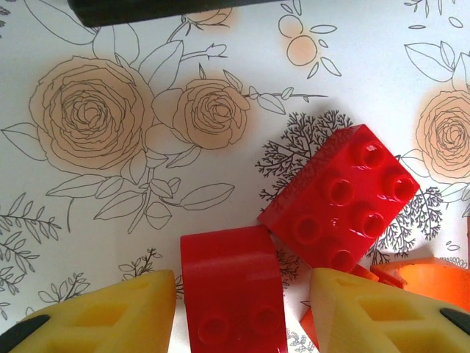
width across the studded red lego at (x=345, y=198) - 46 mm
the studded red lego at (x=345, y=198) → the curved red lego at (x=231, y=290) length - 46 mm
